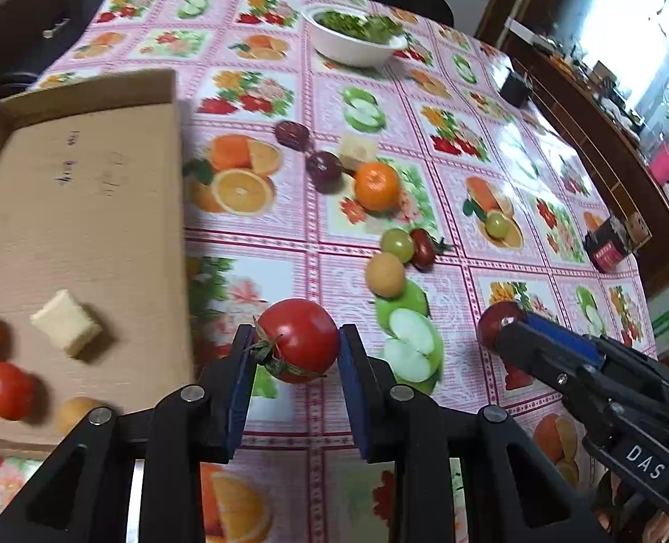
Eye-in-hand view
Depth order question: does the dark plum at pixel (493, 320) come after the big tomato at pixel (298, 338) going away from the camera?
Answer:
Yep
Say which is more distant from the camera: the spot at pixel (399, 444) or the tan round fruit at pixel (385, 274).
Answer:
The tan round fruit at pixel (385, 274) is further away.
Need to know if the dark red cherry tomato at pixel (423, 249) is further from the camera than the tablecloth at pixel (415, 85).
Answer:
Nope
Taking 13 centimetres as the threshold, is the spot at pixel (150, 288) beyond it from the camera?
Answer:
Yep
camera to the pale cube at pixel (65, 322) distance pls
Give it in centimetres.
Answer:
Close to 11.0 centimetres.
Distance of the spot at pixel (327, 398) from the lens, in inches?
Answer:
6.5 inches, roughly.
